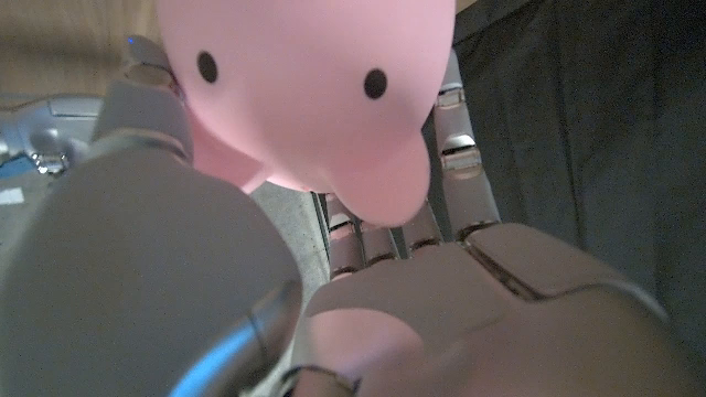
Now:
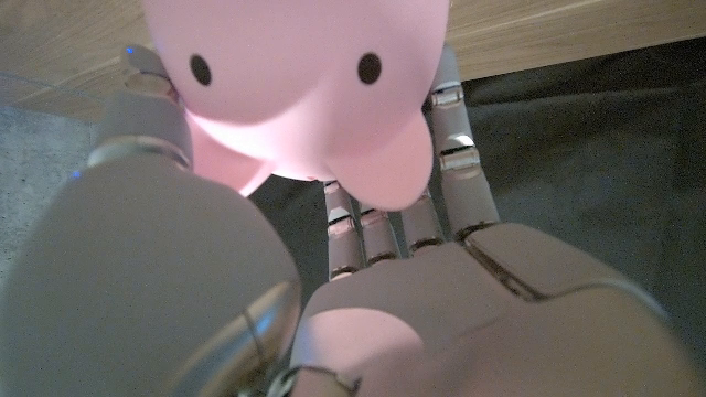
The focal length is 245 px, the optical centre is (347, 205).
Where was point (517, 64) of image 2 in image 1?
out of view
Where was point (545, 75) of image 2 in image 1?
out of view
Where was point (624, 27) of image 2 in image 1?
out of view
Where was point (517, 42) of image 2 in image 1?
out of view
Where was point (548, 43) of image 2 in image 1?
out of view
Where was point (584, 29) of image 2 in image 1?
out of view
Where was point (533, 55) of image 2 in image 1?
out of view
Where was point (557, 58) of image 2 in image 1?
out of view
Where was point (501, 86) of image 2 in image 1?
out of view
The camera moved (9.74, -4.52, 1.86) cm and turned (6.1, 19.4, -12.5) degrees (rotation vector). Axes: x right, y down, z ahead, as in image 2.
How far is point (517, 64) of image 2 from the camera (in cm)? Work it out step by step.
In image 1: out of view, so can't triangulate
Depth ≈ 42.8 cm
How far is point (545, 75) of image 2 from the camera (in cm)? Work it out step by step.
In image 1: out of view, so can't triangulate
Depth ≈ 43.8 cm
